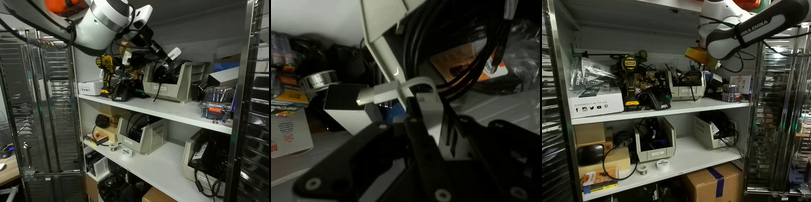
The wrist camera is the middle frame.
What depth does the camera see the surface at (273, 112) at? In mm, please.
295

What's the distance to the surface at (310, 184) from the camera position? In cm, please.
7.5

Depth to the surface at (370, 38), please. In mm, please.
223

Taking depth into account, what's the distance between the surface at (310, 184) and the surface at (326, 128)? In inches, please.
14.5

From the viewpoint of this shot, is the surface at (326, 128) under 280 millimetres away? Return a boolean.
false

